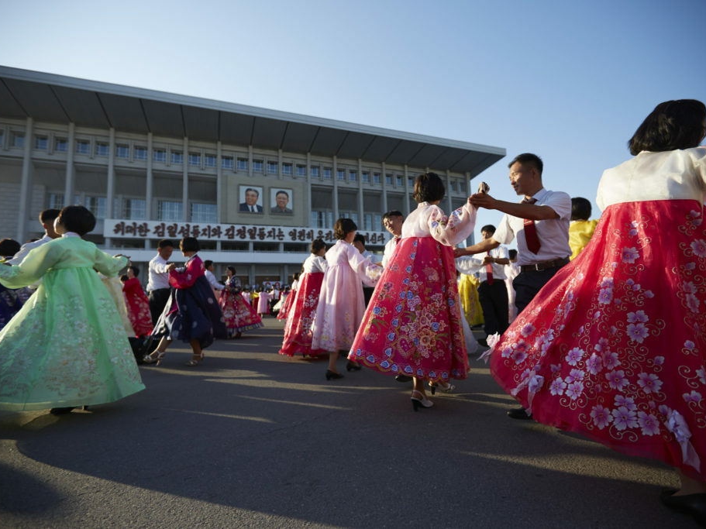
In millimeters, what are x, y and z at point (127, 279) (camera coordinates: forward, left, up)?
(6908, 4079, -265)

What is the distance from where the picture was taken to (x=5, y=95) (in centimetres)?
2609

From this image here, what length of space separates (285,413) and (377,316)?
961 millimetres

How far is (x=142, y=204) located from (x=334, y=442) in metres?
35.8

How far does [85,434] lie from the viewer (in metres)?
2.41

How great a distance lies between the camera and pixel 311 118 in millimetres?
33306

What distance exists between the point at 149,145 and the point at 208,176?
4.88m

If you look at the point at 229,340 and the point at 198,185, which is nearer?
the point at 229,340

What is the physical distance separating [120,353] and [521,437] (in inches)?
113

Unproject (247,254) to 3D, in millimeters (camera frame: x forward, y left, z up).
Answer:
(31969, 8875, 856)

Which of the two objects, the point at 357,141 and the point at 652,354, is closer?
the point at 652,354

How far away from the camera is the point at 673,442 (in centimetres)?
130

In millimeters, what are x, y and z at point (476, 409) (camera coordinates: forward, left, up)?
(2725, -905, -1056)

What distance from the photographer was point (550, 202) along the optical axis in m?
2.62

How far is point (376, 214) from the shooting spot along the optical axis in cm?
4042

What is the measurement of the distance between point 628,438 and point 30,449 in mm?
2950

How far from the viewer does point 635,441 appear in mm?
1324

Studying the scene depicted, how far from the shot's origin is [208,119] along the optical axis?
3078 cm

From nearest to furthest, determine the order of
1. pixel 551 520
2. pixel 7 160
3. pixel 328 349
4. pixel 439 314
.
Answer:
pixel 551 520, pixel 439 314, pixel 328 349, pixel 7 160

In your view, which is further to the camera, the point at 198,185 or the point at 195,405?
the point at 198,185

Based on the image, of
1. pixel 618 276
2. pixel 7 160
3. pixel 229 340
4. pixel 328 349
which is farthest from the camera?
pixel 7 160

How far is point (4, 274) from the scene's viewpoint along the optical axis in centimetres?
268

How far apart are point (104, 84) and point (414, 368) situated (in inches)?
1312
